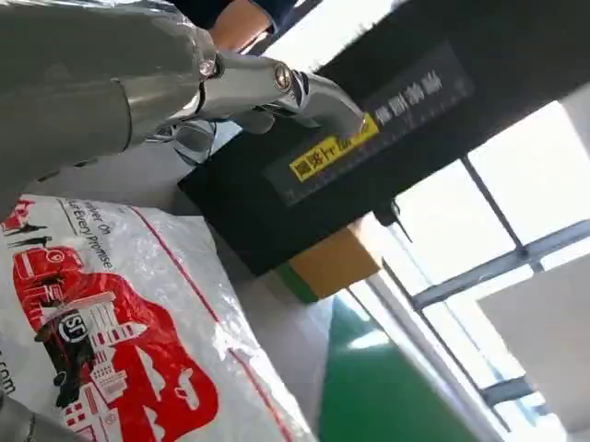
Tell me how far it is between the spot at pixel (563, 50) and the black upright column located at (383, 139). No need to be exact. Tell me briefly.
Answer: Somewhere around 15 cm.
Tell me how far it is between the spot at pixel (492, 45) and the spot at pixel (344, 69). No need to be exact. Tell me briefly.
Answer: Somewhere around 12 cm.
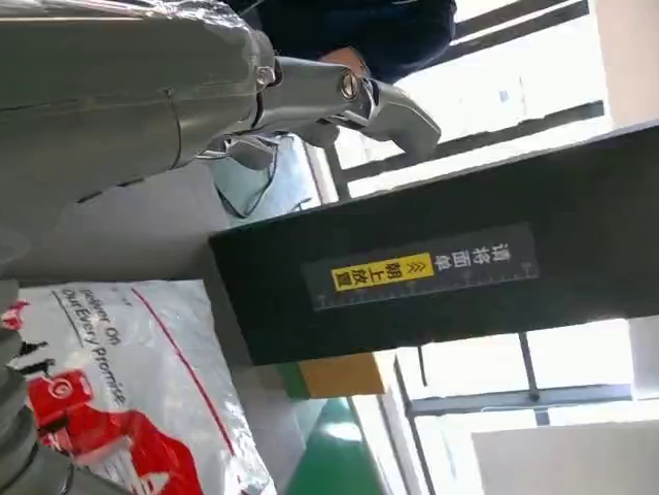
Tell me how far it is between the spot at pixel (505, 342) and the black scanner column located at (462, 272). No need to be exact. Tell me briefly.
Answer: Somewhere around 301 cm.
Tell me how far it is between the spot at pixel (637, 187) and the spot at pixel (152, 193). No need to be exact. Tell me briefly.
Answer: Somewhere around 40 cm.
